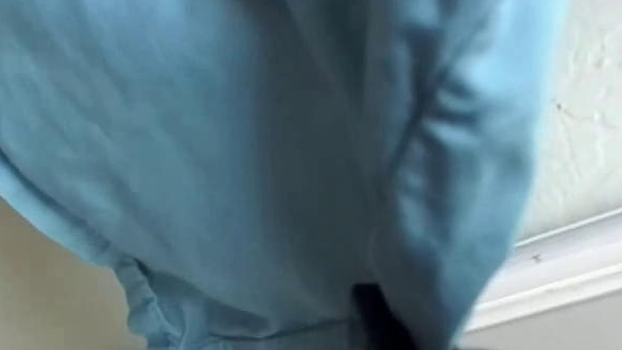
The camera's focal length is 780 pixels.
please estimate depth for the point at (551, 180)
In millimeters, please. It's about 301 millimeters away.
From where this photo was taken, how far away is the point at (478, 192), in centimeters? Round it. Roughly 14 centimeters.
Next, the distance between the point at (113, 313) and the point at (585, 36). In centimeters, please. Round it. Roughly 28 centimeters.
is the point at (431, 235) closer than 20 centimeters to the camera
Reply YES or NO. YES
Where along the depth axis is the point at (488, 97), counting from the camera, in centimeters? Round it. Around 14 centimeters.
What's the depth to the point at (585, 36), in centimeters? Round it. Roughly 31 centimeters.
